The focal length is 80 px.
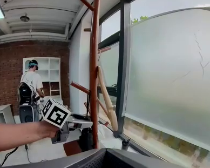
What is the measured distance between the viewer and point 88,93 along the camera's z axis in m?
0.340

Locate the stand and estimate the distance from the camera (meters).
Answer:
(93,64), 0.344 meters

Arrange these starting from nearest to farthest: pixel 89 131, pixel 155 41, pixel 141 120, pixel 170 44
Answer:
pixel 89 131, pixel 170 44, pixel 155 41, pixel 141 120

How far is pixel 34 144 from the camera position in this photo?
1107mm

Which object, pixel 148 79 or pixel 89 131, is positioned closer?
pixel 89 131

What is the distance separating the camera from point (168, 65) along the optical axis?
69.0cm

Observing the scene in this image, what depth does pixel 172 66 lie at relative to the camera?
656mm

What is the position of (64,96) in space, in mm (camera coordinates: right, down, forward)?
(-1320, 361, 2545)

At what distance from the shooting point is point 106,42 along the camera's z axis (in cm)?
141.6

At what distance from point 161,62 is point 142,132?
85.4 cm

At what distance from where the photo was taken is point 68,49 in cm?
259.4

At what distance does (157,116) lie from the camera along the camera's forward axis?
732 mm

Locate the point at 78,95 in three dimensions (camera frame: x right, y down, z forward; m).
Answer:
(-0.572, 0.229, 1.720)

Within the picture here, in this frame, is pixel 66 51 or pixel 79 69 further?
pixel 66 51

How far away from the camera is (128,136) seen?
103.4cm

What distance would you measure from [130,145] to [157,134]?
1.417ft

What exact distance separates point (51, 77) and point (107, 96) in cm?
242.7

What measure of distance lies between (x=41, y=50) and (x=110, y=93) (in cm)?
244.4

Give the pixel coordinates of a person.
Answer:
(32,84)
